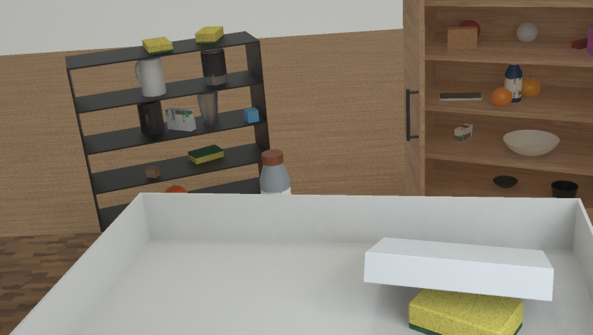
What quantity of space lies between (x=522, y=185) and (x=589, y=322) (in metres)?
1.794

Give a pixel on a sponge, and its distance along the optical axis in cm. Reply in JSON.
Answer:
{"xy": [464, 313], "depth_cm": 71.9}

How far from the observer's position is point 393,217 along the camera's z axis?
0.916 meters

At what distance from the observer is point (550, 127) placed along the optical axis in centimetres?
244.3

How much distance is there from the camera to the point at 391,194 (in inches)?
99.10

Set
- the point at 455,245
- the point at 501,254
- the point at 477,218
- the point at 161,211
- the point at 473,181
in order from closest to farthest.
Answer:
the point at 501,254, the point at 455,245, the point at 477,218, the point at 161,211, the point at 473,181

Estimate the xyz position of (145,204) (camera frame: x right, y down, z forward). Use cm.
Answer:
(-22.0, 5.4, 98.3)

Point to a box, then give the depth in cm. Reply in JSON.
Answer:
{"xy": [460, 268], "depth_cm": 70.2}

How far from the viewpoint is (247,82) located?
2.131m

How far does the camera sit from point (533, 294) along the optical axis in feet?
2.240

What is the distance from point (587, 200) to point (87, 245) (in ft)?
6.087

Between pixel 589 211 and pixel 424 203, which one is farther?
pixel 589 211

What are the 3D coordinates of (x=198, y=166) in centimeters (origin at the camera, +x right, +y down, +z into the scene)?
(-31.8, -0.3, 220.6)

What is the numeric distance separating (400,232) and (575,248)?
0.224 meters

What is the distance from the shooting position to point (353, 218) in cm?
92.8

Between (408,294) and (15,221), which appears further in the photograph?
(15,221)

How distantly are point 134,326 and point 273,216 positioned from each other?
0.250 meters

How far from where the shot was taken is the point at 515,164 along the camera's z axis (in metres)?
2.228

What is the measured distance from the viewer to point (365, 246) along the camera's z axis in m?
0.934
